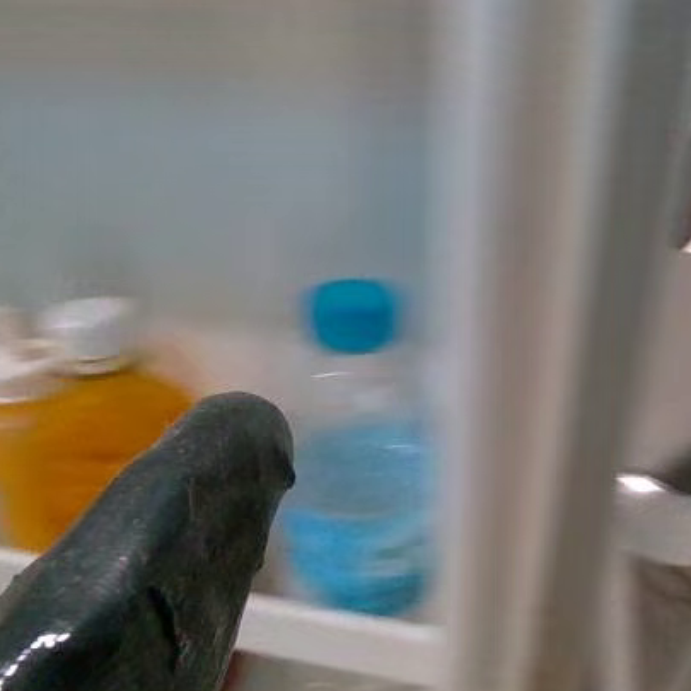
Input: The blue cap seen at (x=350, y=316) width (cm)?
Output: 3.0 cm.
Input: The white cap seen at (x=92, y=331) width (cm)?
Output: 2.5 cm.
Input: Distance from the bottle seen at (x=9, y=383) to the blue cap seen at (x=350, y=316) (cm)?
Output: 13.1 cm.
